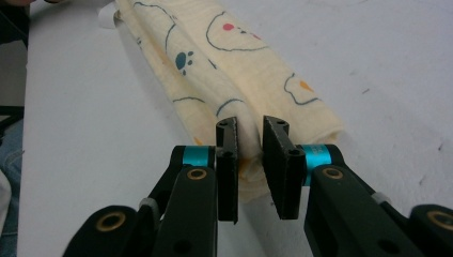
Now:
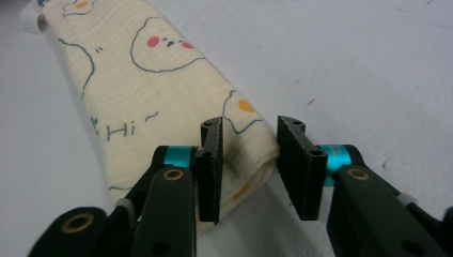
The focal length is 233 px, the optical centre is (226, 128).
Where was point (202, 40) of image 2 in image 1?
[261, 36]
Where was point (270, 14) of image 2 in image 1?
[326, 16]
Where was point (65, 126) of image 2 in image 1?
[134, 103]
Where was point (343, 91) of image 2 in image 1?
[398, 83]
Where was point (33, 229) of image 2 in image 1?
[106, 184]
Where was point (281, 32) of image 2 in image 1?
[336, 32]
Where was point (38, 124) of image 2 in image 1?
[111, 100]
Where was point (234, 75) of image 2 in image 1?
[291, 66]
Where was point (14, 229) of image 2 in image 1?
[90, 182]
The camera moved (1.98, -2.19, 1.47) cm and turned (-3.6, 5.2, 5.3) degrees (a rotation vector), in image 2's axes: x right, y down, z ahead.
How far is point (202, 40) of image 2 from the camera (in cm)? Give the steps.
In image 1: (261, 36)
Lens distortion: small
Corrected for the turn = (261, 36) rotated by (3.6, -5.2, -5.3) degrees = (231, 18)
Shift in x = 231 - 202 = 29 px
Pixels from centre = 231 - 226 = 5 px
Depth = (focal length · move right - pixels from centre · move ahead) / shift = (233 · 1.98 - 5 · 1.47) / 29 = (461.34 - 7.35) / 29 = 453.99 / 29 = 15.7 cm
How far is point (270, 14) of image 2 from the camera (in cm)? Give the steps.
In image 1: (326, 16)
Lens distortion: small
Corrected for the turn = (326, 16) rotated by (3.6, -5.2, -5.3) degrees = (293, -7)
Shift in x = 293 - 270 = 23 px
Pixels from centre = 293 - 226 = 67 px
Depth = (focal length · move right - pixels from centre · move ahead) / shift = (233 · 1.98 - 67 · 1.47) / 23 = (461.34 - 98.49) / 23 = 362.85 / 23 = 15.8 cm
